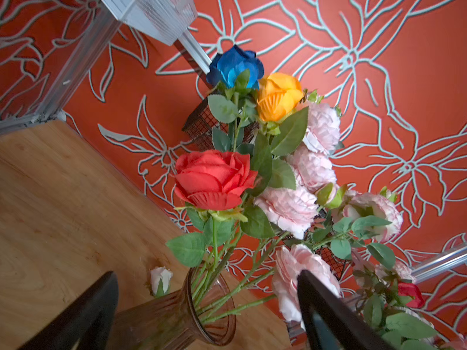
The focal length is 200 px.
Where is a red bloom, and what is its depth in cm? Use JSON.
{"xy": [409, 289], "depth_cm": 44.3}
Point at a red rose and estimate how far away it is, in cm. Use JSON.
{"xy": [214, 174], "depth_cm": 17.1}
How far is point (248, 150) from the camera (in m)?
0.279
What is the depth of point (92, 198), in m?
0.475
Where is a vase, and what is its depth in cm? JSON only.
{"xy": [161, 323], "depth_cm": 27.0}
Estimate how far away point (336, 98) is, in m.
0.515
